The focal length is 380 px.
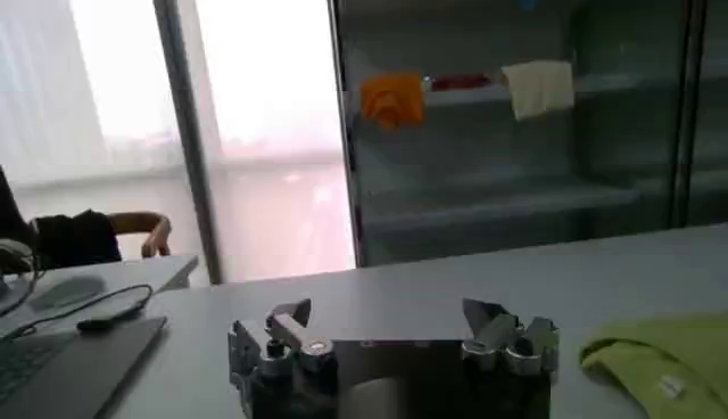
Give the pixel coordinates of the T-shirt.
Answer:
(660, 358)

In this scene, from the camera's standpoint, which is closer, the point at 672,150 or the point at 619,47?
the point at 672,150

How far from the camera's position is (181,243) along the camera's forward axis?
178.8cm

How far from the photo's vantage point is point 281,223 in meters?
1.757

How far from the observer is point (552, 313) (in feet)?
1.407

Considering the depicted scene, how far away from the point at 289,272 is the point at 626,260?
4.850 feet

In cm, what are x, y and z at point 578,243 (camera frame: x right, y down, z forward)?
(36.1, 4.9, 63.3)

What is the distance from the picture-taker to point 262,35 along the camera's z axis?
1571mm

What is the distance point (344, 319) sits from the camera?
0.466 m

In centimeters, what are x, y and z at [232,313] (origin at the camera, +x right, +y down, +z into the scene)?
(-18.1, 13.5, 51.0)

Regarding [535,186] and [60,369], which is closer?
[60,369]

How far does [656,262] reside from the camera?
1.739 feet

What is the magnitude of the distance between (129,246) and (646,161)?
6.914ft

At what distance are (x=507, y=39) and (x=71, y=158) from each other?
1949mm

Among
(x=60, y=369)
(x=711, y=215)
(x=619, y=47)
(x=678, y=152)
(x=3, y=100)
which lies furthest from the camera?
(x=3, y=100)

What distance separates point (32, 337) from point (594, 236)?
5.780ft

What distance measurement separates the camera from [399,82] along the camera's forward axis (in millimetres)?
1078

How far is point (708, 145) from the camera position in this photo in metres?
1.570
